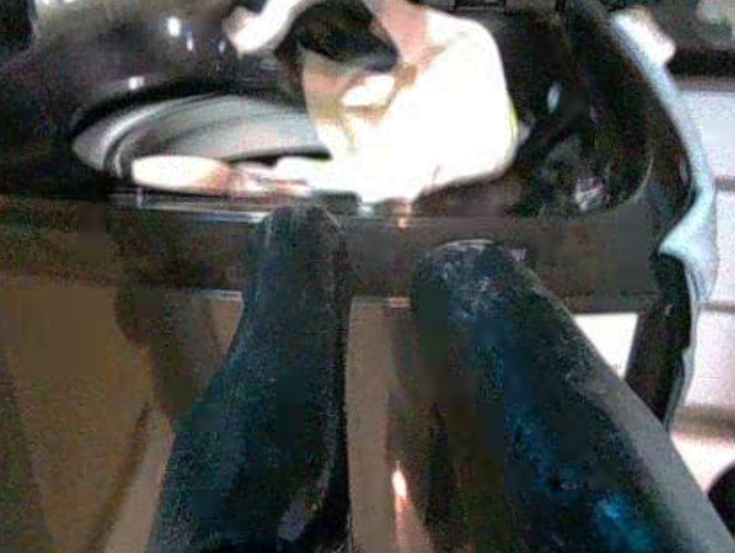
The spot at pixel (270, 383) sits 66 mm from the camera.
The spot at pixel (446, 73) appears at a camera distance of 417 mm.
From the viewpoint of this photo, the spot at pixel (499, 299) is 82 mm away.
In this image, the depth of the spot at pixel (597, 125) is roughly 447 mm.
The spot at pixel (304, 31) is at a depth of 416 mm.
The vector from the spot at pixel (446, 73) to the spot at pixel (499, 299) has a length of 358 mm.
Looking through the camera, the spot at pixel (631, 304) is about 338 mm away.
